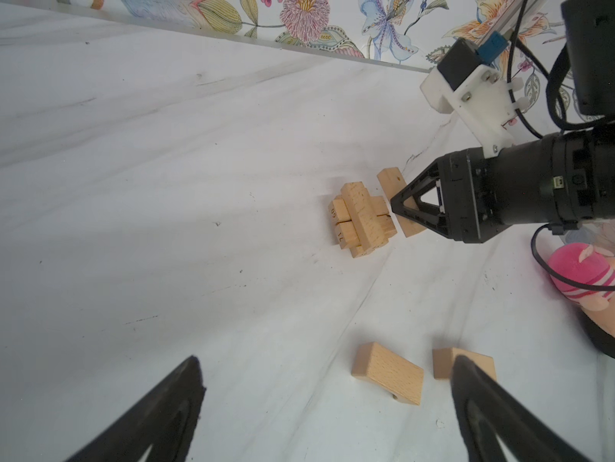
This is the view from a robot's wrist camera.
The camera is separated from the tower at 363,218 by 28.1 cm.
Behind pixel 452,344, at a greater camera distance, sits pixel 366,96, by 15.2 cm.
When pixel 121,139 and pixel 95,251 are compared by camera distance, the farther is pixel 121,139.
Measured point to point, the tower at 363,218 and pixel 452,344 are 18.2 cm apart.
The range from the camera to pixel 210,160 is 30.1 cm.
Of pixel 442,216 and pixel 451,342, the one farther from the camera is pixel 451,342.
